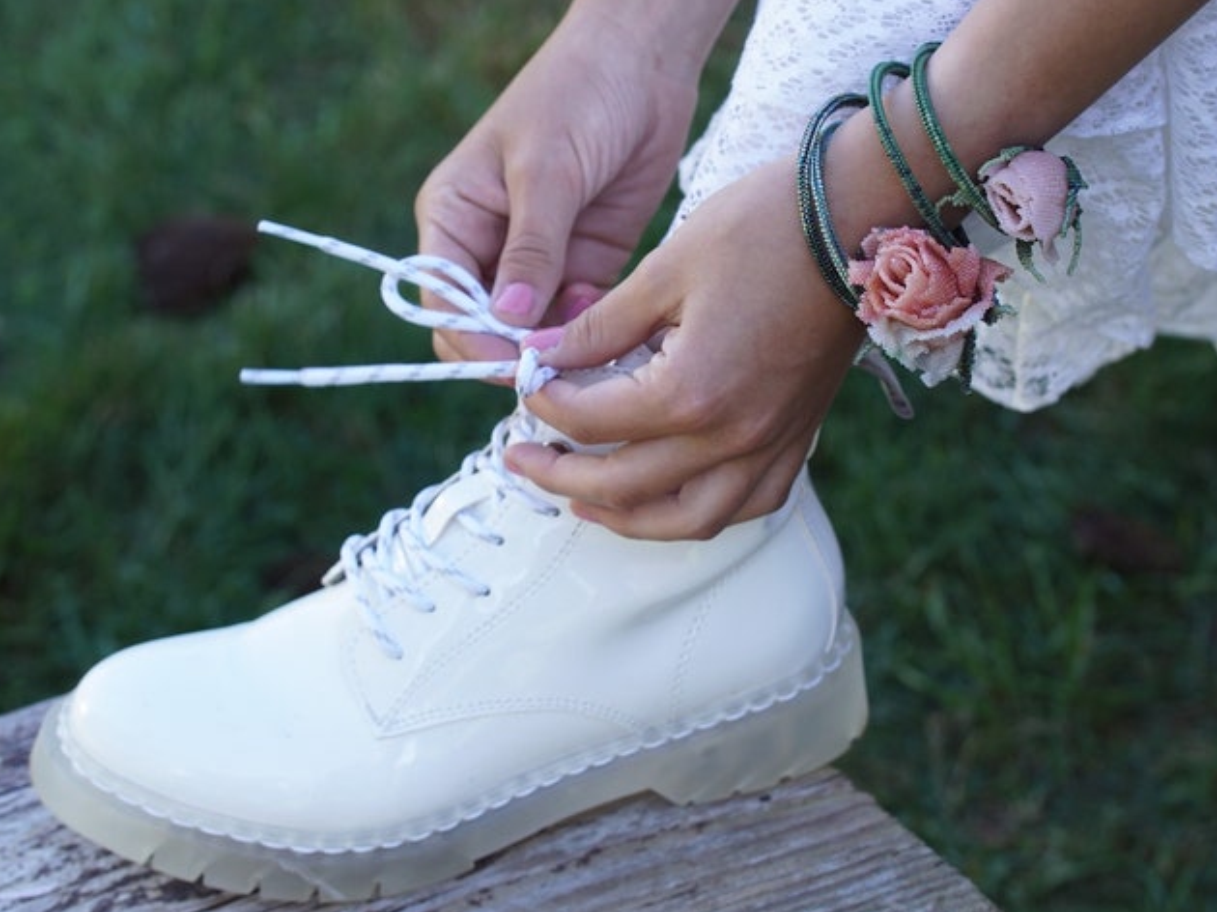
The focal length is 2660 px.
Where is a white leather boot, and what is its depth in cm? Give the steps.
Pixel: (460, 692)
Edge pixels: (37, 791), (843, 605)
Span in the image = √((843 - 37)² + (791 - 605)²) = 827 px
Physical span ≈ 26.2 cm
Distance from the camera = focal length × physical span / span in the image = 2660 × 26.2 / 827 = 84.3 cm
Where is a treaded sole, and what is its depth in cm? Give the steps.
Pixel: (495, 829)
Edge pixels: (66, 824), (860, 731)
Span in the image = √((860 - 66)² + (824 - 731)²) = 799 px
Physical span ≈ 25.8 cm
Distance from the camera = focal length × physical span / span in the image = 2660 × 25.8 / 799 = 85.9 cm
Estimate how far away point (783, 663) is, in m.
0.858
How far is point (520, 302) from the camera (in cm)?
86.4
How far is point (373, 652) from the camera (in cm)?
84.7
